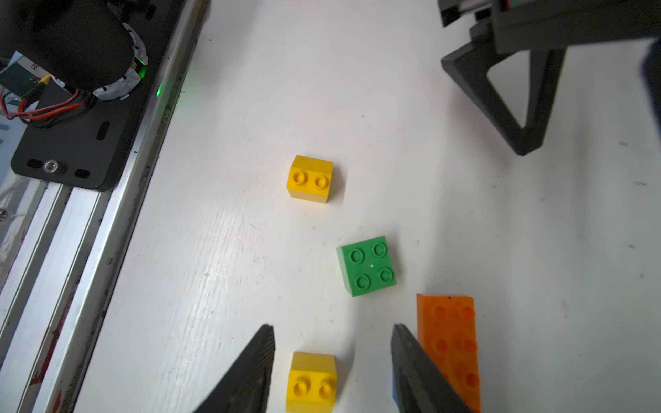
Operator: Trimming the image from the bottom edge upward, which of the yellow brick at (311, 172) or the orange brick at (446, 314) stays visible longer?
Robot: the yellow brick
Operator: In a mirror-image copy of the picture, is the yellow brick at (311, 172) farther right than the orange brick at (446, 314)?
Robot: yes
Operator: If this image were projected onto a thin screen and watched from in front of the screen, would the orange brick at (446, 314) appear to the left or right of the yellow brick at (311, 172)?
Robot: right
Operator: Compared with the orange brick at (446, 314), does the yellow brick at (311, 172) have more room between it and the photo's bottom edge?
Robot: yes
